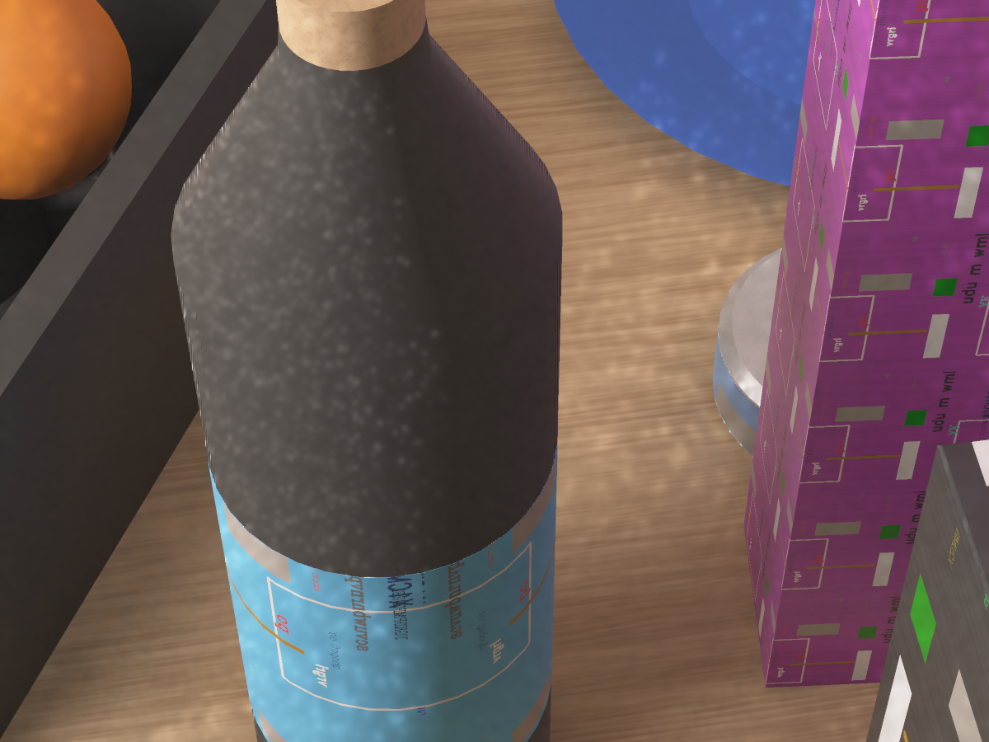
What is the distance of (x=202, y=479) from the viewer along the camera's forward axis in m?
0.768

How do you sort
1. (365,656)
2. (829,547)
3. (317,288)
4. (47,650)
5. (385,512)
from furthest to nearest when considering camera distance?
(47,650)
(829,547)
(365,656)
(385,512)
(317,288)

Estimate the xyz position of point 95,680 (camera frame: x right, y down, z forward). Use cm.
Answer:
(-12.3, 9.5, 72.2)

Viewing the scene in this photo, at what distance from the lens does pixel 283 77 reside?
480 mm

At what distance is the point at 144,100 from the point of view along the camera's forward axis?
82.1 cm

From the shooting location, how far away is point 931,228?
55.3cm

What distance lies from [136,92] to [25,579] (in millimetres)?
204

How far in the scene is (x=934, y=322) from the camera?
0.581 m

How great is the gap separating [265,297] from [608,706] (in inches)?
10.29

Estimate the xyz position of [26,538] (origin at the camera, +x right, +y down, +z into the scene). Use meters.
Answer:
(-0.137, 0.049, 0.684)

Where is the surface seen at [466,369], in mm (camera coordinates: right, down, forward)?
(-6, 0, 507)

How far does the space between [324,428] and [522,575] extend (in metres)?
0.097

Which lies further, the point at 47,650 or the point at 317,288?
the point at 47,650

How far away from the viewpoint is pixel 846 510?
0.644 metres

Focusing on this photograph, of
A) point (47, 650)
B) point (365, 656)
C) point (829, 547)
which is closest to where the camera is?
point (365, 656)

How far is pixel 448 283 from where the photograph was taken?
0.495 meters

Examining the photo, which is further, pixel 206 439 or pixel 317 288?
pixel 206 439

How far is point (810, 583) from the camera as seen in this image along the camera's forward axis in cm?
67.2

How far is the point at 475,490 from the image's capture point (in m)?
0.544

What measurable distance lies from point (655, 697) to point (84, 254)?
218mm

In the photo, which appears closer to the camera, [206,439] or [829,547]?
[206,439]

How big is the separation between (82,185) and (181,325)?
0.296 feet

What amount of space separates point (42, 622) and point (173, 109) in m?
0.161
